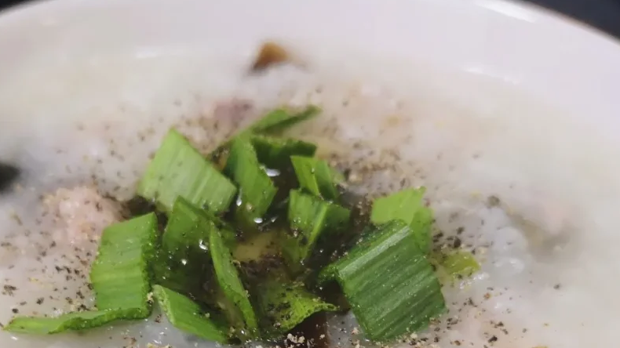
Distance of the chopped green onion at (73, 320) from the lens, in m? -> Approximately 0.201m.
